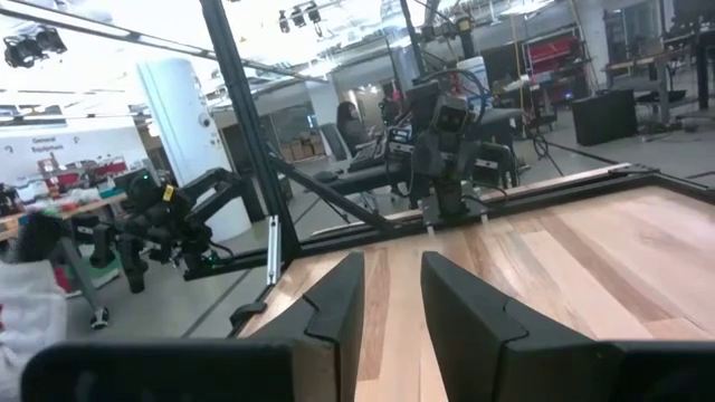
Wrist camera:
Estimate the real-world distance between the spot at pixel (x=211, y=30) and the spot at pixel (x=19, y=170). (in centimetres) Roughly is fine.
roughly 487 cm
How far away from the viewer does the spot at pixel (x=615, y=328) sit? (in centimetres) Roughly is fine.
roughly 36 cm
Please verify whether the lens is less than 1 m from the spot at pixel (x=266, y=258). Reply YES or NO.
YES
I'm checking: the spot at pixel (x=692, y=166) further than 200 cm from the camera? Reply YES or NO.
YES
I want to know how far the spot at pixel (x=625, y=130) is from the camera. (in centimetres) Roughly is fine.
roughly 413 cm
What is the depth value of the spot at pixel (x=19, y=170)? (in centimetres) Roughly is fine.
roughly 404 cm
